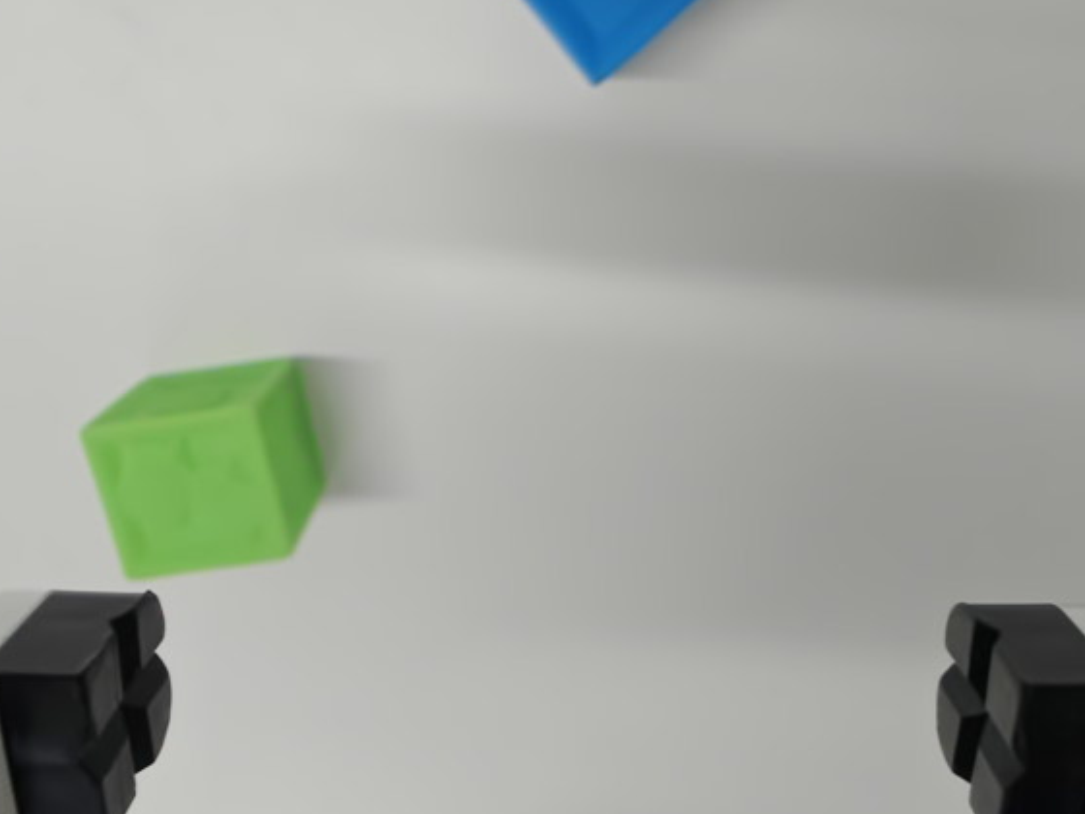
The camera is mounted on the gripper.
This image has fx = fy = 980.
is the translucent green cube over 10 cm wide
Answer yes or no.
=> no
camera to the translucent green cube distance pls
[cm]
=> 30.8 cm
